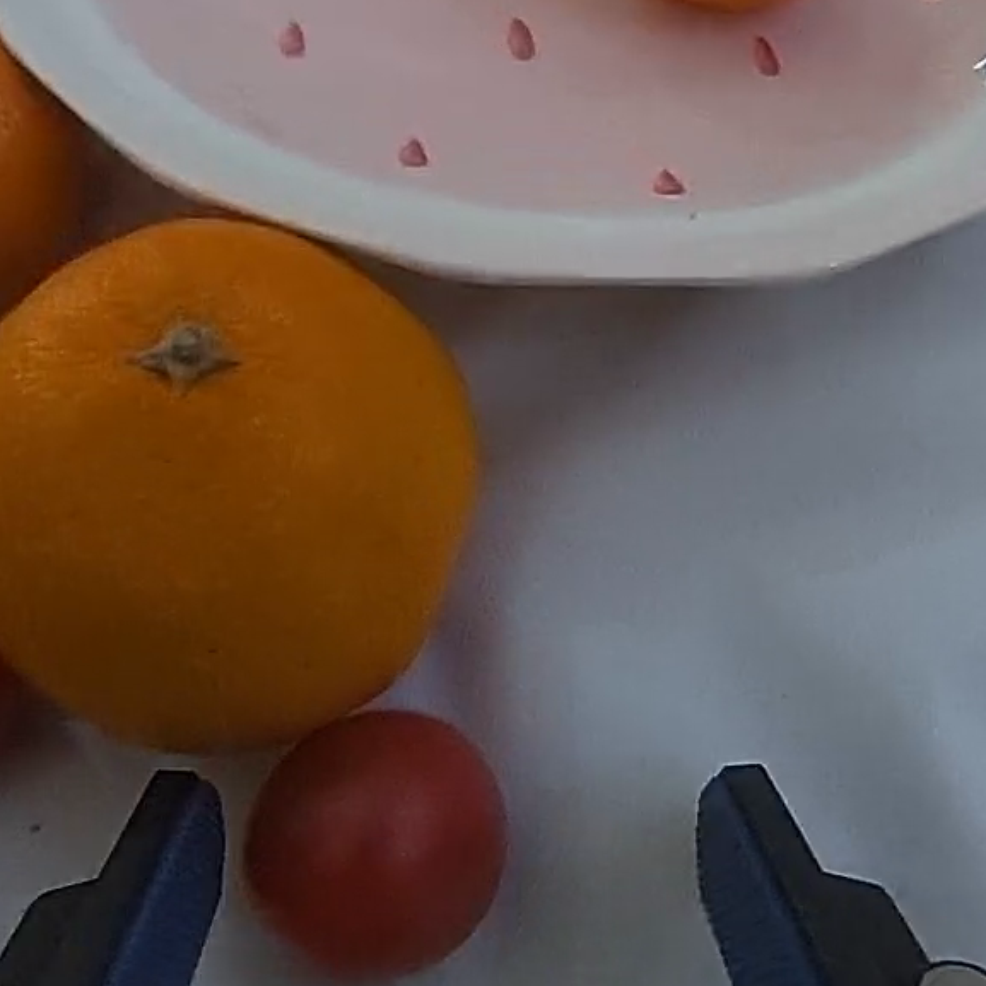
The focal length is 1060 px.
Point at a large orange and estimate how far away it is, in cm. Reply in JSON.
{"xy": [212, 448], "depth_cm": 9.9}
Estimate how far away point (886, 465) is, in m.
0.132
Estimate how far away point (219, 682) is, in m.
0.106
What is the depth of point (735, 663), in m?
0.129
